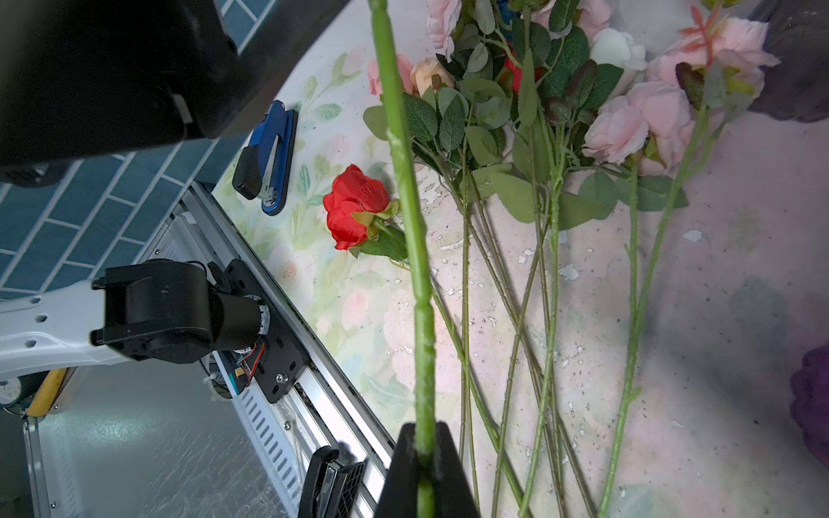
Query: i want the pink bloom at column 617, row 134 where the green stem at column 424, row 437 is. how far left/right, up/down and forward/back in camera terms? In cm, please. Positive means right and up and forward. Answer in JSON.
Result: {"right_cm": -15.1, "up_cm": -14.2, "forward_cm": -14.7}
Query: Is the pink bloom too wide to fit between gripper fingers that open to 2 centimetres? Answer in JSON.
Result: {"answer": true}
